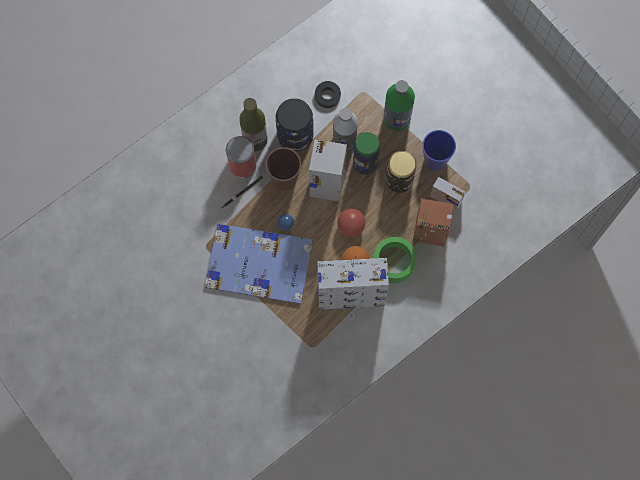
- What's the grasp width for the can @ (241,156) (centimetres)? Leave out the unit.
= 6
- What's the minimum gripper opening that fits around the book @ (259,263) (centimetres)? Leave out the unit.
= 16
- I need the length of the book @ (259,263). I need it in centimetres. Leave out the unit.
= 23
